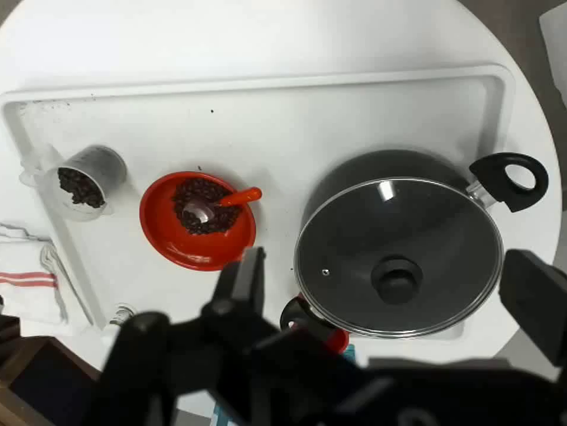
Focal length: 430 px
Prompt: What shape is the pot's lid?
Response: The pot's lid is round.

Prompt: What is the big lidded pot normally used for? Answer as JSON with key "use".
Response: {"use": "cooking food"}

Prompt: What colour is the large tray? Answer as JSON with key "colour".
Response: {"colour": "white"}

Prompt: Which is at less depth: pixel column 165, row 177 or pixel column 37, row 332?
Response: Pixel column 165, row 177

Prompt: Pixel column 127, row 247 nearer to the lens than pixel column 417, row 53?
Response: Nope

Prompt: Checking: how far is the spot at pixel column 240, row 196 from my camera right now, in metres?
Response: 0.558 m

